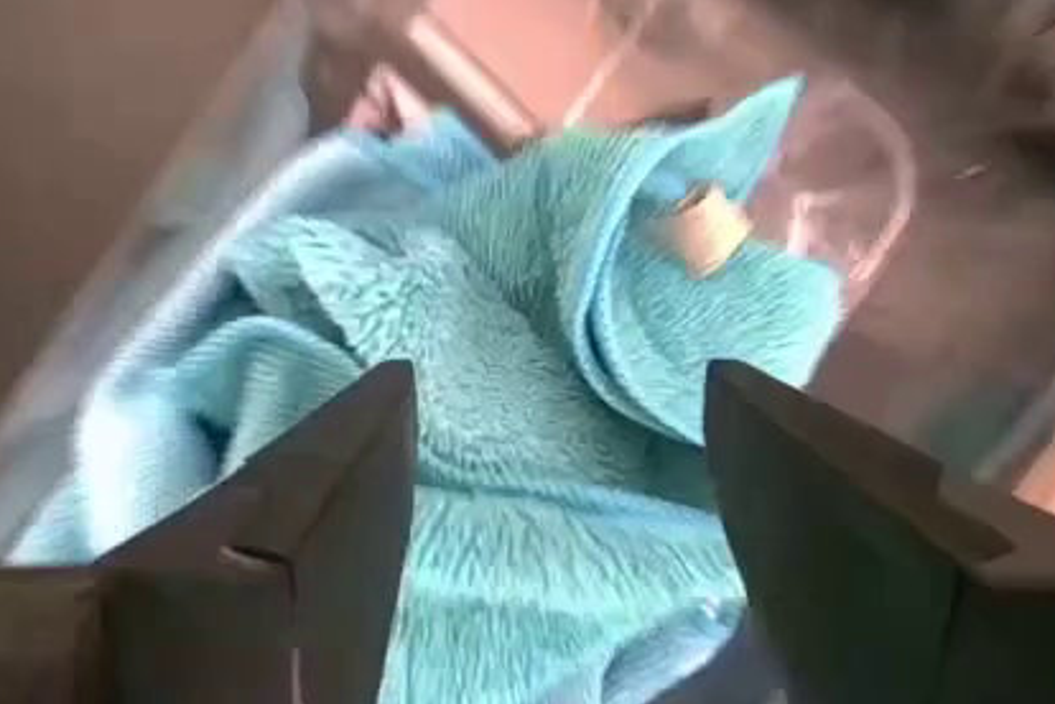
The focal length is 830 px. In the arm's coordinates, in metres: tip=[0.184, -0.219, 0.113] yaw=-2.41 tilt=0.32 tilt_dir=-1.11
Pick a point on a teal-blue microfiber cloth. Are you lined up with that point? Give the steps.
Teal-blue microfiber cloth: pixel (477, 266)
Going straight down, the gripper lands at: (510, 331)
Offset right in the picture ≈ -0.006 m
Offset up in the picture ≈ 0.014 m
Picture right, in the arm's axes = (cos(yaw), sin(yaw)) = (cos(-2.41), sin(-2.41)) = (-0.744, -0.668)
Picture up, in the arm's axes = (-sin(yaw), cos(yaw)) = (0.668, -0.744)
Move = offset right × picture right + offset up × picture up = -0.006 × (-0.744, -0.668) + 0.014 × (0.668, -0.744) = (0.014, -0.006) m
Target = tip + move = (0.184, -0.219) + (0.014, -0.006) = (0.198, -0.225) m
Distance to move = √(0.014² + (-0.006)²) = 0.015 m
Lined up (within 0.02 m)? 0.015 < 0.02, so yes
